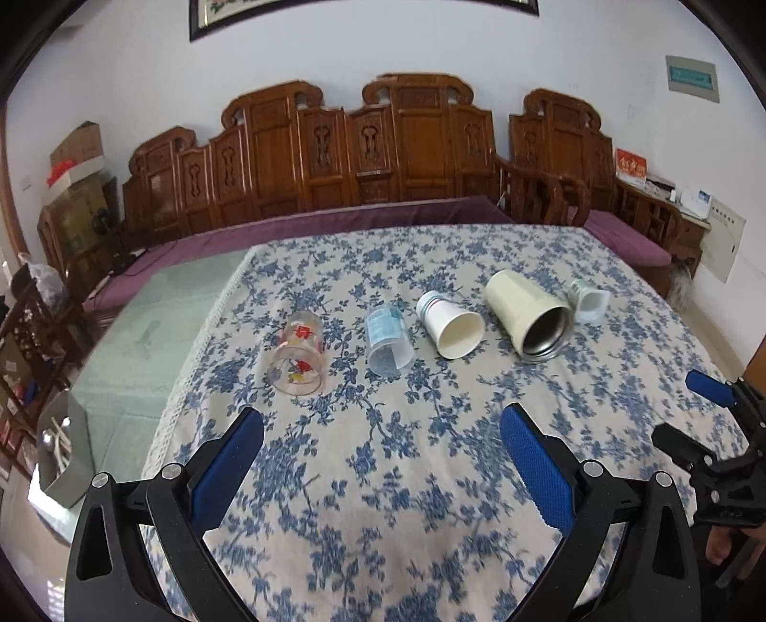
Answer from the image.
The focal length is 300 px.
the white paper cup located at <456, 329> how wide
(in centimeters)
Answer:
Somewhere near 5.7 centimetres.
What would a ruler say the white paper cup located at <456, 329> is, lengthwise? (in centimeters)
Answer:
Roughly 9.6 centimetres.
